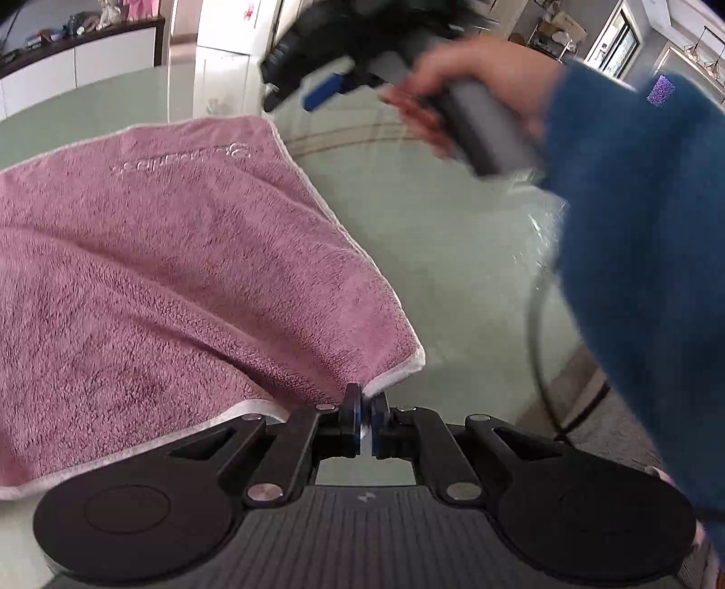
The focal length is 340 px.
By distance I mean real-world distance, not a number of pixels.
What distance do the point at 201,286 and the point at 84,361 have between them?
85 mm

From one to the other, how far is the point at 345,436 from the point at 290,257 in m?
0.136

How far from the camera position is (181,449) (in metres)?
0.072

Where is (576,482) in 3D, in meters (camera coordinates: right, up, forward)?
(0.046, -0.037, 0.057)

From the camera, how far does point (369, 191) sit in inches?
12.50

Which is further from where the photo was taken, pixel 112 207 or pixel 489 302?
pixel 489 302

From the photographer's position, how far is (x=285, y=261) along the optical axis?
0.205m

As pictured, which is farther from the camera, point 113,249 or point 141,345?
point 113,249

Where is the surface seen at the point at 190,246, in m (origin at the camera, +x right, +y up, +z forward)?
(-0.114, 0.043, 0.198)

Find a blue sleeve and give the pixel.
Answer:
[634,227]

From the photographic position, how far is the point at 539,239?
376mm

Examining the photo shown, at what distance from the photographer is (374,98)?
489 mm

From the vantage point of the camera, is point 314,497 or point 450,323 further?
point 450,323

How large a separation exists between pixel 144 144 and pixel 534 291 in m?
0.409

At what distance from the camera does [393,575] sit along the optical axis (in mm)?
42

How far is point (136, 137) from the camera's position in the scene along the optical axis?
24.8cm

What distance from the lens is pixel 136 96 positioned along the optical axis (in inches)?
12.50
